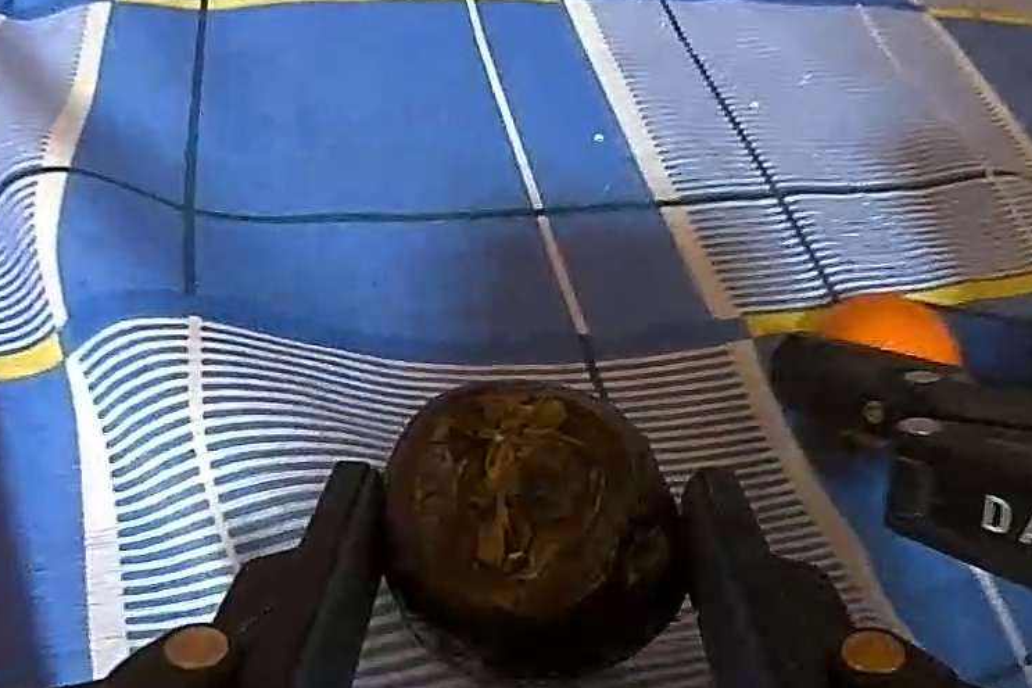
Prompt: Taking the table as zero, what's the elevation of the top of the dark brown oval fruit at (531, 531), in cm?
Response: 7.2 centimeters.

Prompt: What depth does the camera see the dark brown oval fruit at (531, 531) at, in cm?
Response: 10.6 centimeters.

